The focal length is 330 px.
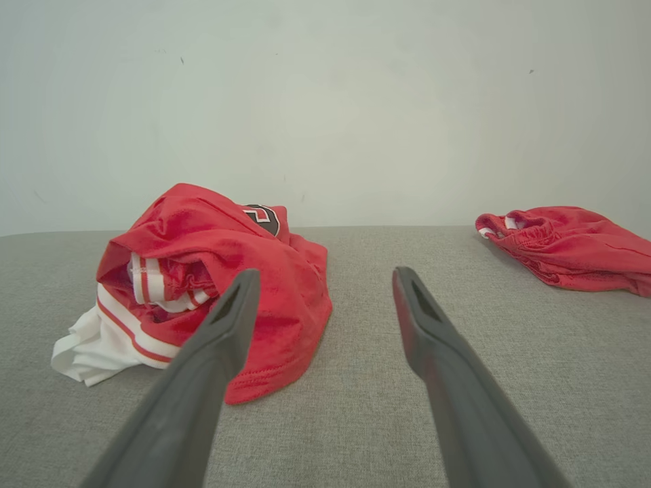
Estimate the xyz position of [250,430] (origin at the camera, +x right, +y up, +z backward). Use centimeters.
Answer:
(-4.7, -11.7, -19.9)

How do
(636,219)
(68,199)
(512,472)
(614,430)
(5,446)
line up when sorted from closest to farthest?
1. (512,472)
2. (614,430)
3. (5,446)
4. (636,219)
5. (68,199)

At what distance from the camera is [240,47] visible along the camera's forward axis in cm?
57.3

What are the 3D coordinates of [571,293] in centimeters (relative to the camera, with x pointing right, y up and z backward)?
(23.5, -4.6, -29.8)

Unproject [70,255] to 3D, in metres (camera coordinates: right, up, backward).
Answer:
(-0.334, -0.015, -0.434)

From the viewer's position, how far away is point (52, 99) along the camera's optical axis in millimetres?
645

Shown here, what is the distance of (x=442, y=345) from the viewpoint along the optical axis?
0.251 feet

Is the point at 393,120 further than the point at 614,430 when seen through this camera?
Yes

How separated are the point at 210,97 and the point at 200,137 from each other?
0.241 feet

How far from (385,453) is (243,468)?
0.271ft

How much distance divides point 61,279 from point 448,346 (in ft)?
1.46

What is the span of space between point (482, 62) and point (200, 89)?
1.568 feet

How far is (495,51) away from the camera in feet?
1.72

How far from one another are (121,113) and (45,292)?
420mm

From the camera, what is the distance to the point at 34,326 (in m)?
0.30

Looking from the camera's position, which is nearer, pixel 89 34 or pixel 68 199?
pixel 89 34

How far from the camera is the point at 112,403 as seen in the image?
0.22m

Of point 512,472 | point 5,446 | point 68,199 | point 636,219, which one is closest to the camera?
point 512,472

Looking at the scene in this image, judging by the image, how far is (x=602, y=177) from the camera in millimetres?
565

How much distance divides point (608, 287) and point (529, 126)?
36.3 centimetres

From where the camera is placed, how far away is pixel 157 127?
640 mm

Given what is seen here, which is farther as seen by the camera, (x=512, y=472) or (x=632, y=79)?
(x=632, y=79)

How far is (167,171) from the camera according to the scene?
0.67m
